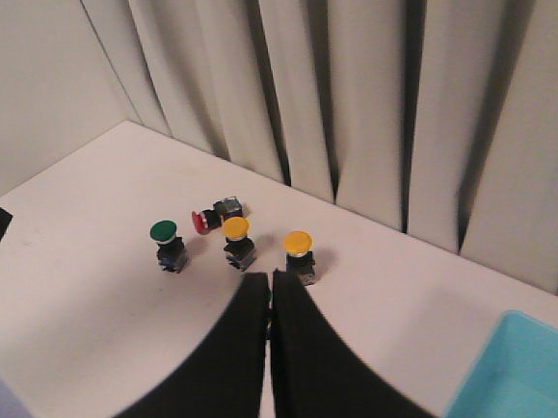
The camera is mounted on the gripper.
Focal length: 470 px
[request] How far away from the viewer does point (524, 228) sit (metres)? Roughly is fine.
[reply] About 0.56 meters.
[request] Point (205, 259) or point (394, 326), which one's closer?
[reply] Point (394, 326).
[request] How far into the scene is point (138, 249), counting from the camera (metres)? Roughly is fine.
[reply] About 0.75 meters.
